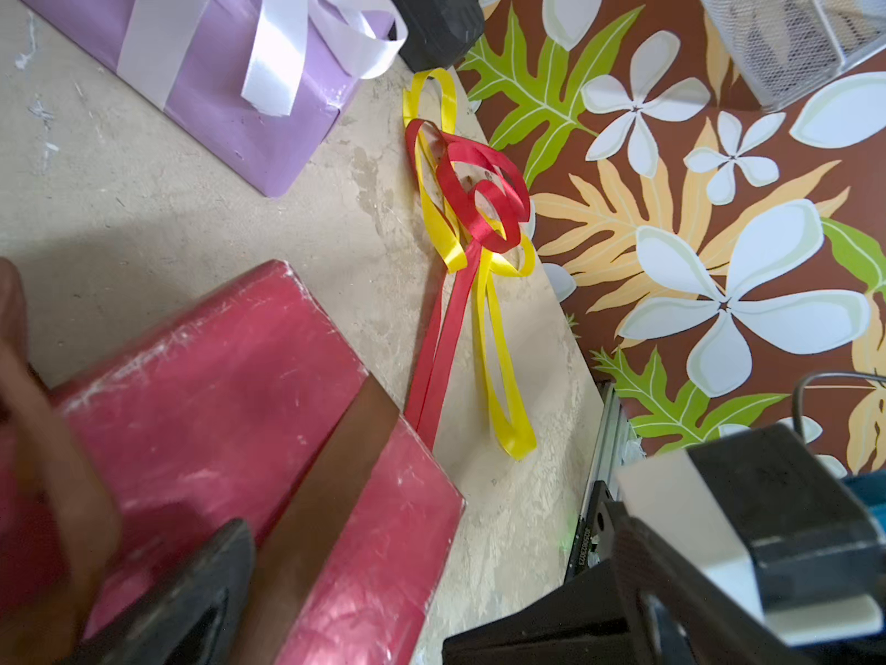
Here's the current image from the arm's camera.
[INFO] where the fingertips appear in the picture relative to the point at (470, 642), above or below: above
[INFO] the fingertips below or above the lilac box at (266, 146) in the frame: below
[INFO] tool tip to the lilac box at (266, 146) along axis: 151 mm
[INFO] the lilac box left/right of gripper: left
